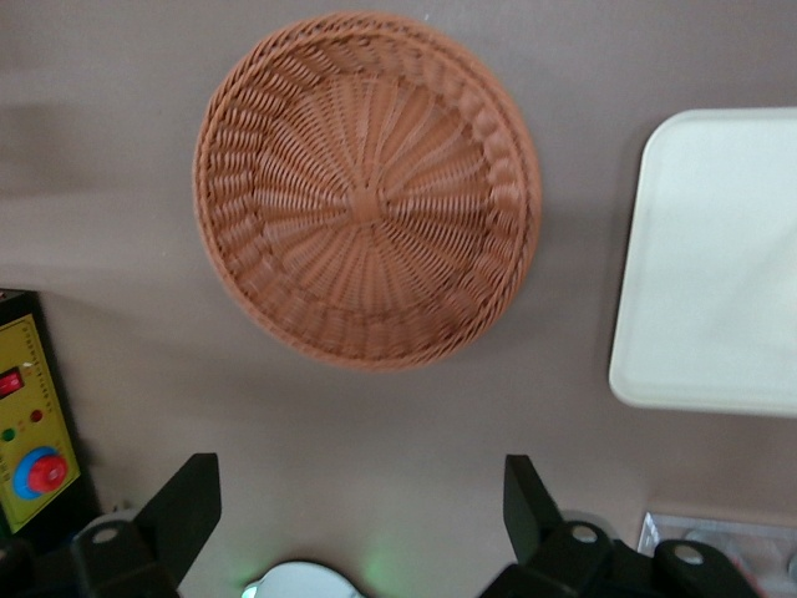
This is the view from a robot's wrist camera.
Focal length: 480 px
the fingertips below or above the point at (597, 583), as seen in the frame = above
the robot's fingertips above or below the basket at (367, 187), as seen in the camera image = below
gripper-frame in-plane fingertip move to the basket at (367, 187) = left 16 mm, up 111 mm
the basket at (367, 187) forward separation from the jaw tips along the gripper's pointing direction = 289 mm
